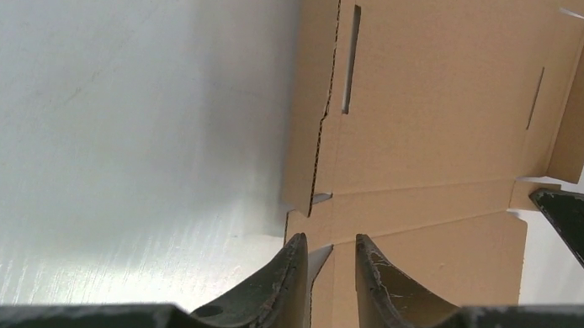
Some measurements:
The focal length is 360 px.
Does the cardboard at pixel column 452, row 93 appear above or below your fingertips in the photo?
above
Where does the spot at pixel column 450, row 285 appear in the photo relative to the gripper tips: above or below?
below
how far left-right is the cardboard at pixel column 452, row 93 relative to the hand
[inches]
right 3.0
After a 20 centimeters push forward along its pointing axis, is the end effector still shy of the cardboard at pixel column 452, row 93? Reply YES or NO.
NO
